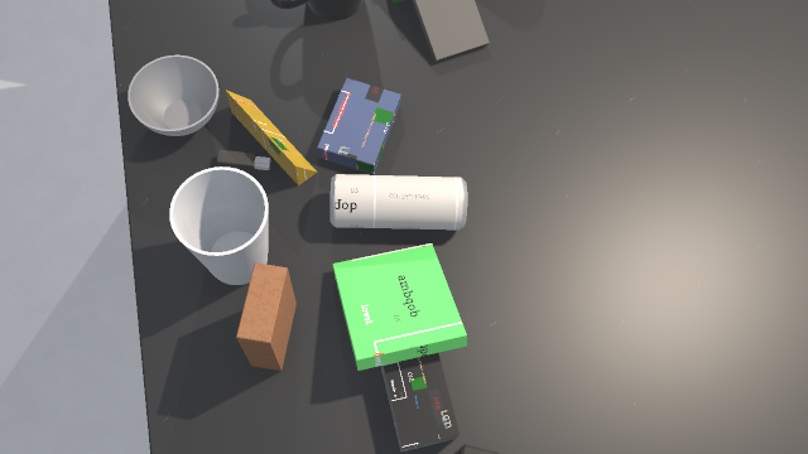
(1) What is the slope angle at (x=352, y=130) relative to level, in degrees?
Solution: 0°
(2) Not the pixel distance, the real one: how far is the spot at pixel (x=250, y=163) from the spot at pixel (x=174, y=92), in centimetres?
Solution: 12.1 cm
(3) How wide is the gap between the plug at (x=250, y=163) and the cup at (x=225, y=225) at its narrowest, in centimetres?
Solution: 6.5 cm
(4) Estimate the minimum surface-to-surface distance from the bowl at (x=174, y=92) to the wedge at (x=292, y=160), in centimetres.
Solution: 0.7 cm
